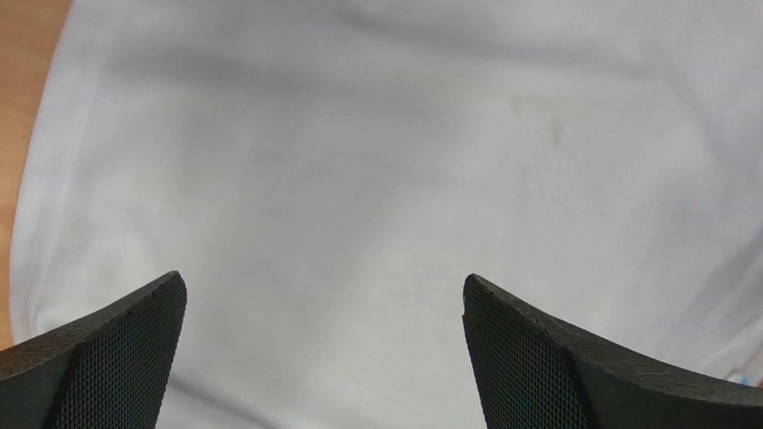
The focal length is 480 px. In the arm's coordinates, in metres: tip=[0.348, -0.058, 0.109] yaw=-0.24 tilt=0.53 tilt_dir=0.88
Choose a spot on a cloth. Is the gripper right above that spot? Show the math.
Cloth: pixel (350, 126)
Spot straight below the gripper: (275, 184)
Offset right in the image ~ 0.037 m
Offset up in the image ~ 0.027 m
Image right, in the arm's axes = (cos(yaw), sin(yaw)) = (cos(-0.24), sin(-0.24)) = (0.971, -0.238)
Image up, in the arm's axes = (-sin(yaw), cos(yaw)) = (0.238, 0.971)
Move = offset right * image right + offset up * image up = 0.037 * (0.971, -0.238) + 0.027 * (0.238, 0.971) = (0.042, 0.017) m
Goal = tip + move = (0.348, -0.058) + (0.042, 0.017) = (0.390, -0.041) m
Distance to move = sqrt(0.042**2 + 0.017**2) = 0.045 m
Lined up (within 0.02 m)? 0.045 >= 0.02, so no
